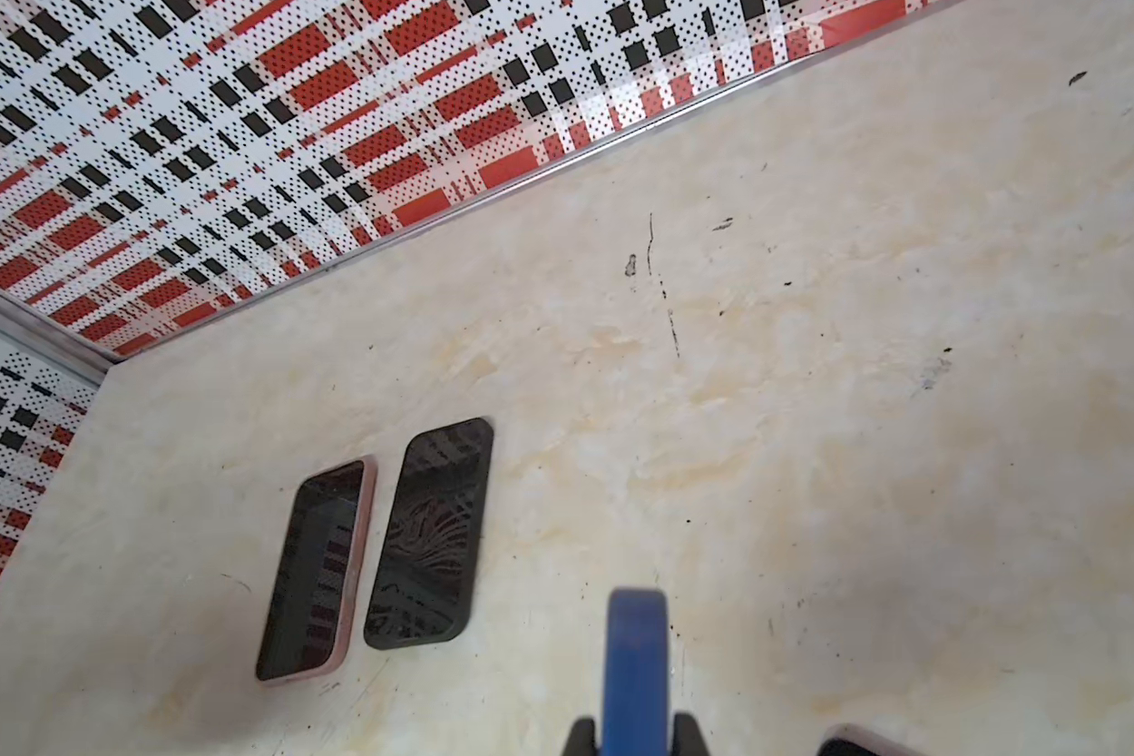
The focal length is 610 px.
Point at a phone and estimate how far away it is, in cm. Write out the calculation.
Pixel: (421, 595)
Edge pixels: (413, 644), (443, 428)
Span in the image = √((443 - 413)² + (644 - 428)²) = 218 px
Physical span ≈ 14.6 cm
Depth = focal length · physical span / span in the image = 610 · 14.6 / 218 = 40.9 cm
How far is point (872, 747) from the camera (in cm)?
26.1
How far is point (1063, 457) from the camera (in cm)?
28.4
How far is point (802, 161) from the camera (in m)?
0.452
